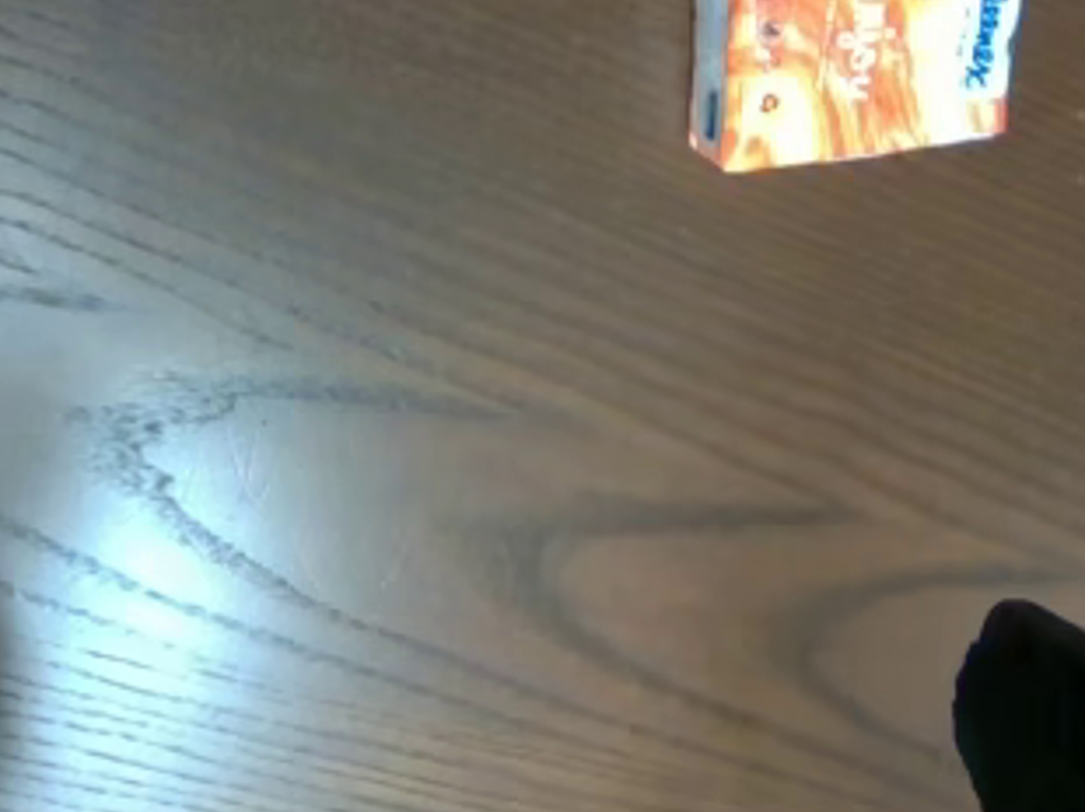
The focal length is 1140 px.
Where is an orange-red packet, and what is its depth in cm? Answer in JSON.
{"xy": [852, 15], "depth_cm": 25.7}
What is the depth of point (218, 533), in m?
0.304
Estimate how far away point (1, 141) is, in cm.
26.4
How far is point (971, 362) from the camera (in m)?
0.324
